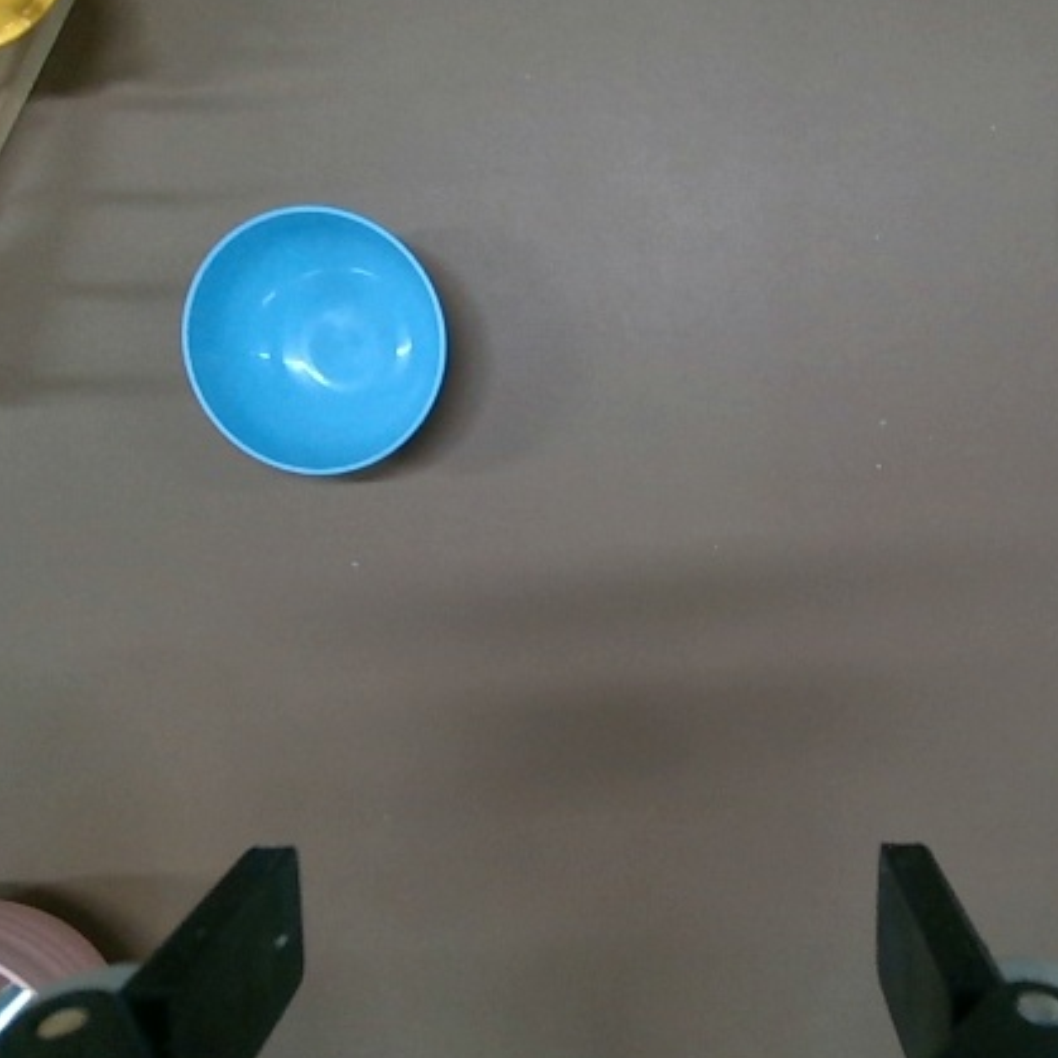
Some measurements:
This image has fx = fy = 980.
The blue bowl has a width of 13.2 centimetres.
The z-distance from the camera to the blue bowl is 53.3 centimetres.
